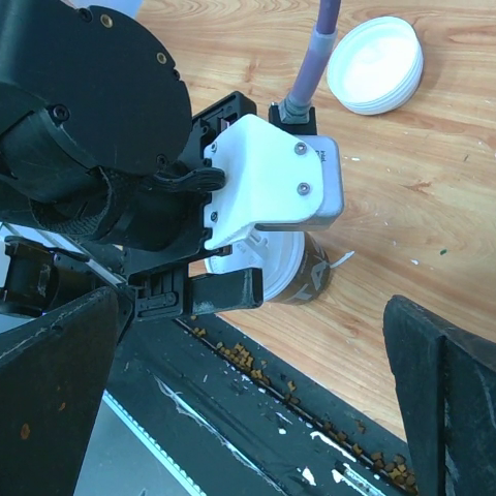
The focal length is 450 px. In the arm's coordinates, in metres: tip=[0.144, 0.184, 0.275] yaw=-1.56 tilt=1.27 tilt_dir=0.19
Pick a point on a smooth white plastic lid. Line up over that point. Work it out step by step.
Smooth white plastic lid: pixel (376, 61)
Spot straight below the gripper: (423, 360)
Gap right in the image: about -0.006 m
Gap up in the image: about 0.289 m
Image right, in the arm's axes = (cos(yaw), sin(yaw)) = (cos(-1.56), sin(-1.56)) = (0.011, -1.000)
Image up, in the arm's axes = (-sin(yaw), cos(yaw)) = (1.000, 0.011)
Move = gap right * image right + gap up * image up = -0.006 * (0.011, -1.000) + 0.289 * (1.000, 0.011) = (0.289, 0.009) m
Target = tip + move = (0.144, 0.184) + (0.289, 0.009) = (0.433, 0.193) m
Length of the move = sqrt(0.289^2 + 0.009^2) = 0.289 m
Lined up before the move (within 0.02 m)? 0.289 >= 0.02, so no
